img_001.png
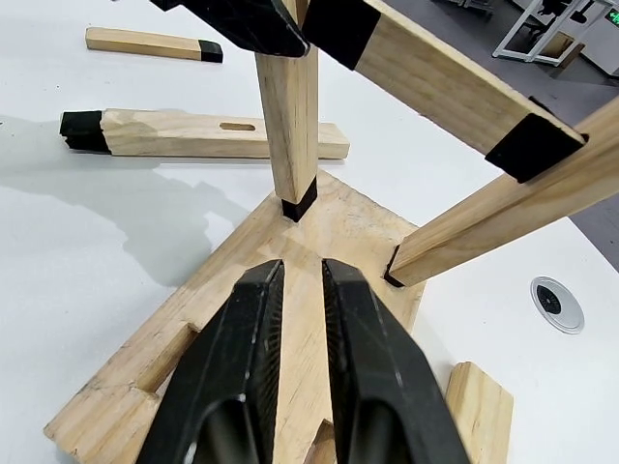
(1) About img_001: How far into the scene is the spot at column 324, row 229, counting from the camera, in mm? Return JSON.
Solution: {"answer_mm": 218}
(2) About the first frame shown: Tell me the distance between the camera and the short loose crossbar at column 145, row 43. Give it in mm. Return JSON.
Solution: {"answer_mm": 309}
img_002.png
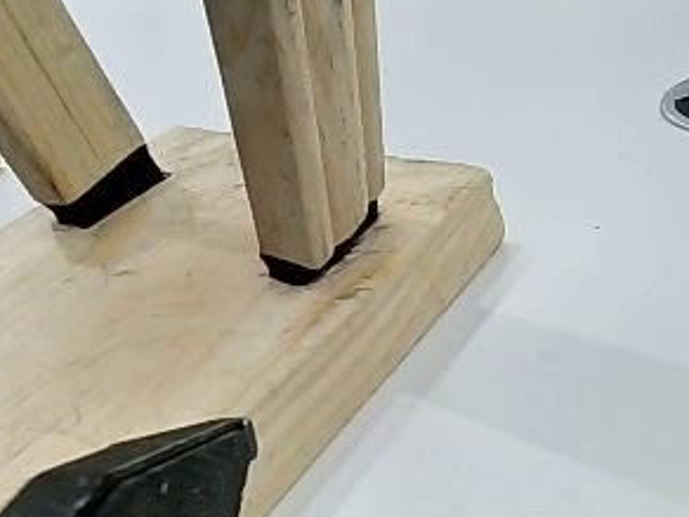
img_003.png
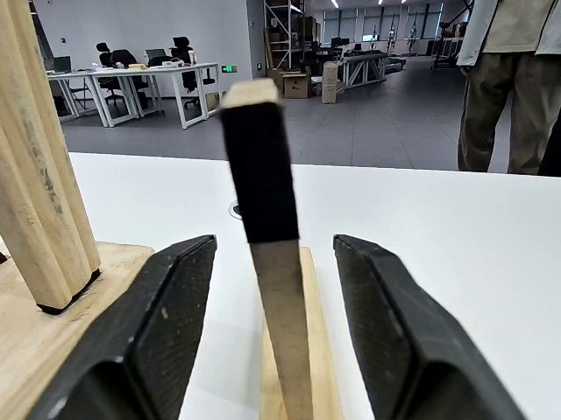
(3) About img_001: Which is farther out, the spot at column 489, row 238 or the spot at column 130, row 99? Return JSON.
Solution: {"answer": "spot at column 130, row 99"}
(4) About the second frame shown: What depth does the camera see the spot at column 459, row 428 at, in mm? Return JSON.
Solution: {"answer_mm": 185}
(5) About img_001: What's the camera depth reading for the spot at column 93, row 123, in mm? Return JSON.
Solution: {"answer_mm": 224}
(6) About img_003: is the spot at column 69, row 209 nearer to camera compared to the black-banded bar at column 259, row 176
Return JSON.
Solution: {"answer": false}
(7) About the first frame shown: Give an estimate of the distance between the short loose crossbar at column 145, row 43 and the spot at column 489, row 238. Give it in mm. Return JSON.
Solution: {"answer_mm": 372}
